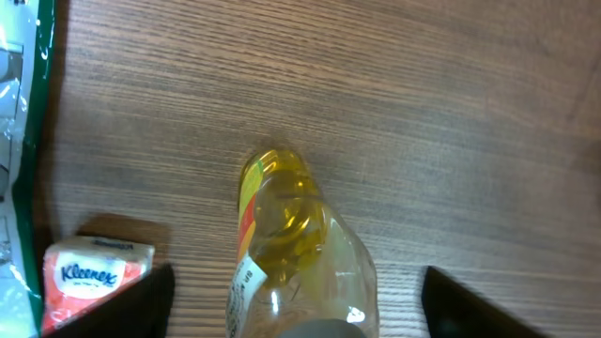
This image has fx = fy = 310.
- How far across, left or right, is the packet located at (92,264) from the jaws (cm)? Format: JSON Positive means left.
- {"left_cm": 11.9}
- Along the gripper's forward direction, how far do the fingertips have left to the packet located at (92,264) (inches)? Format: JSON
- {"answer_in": 2.5}
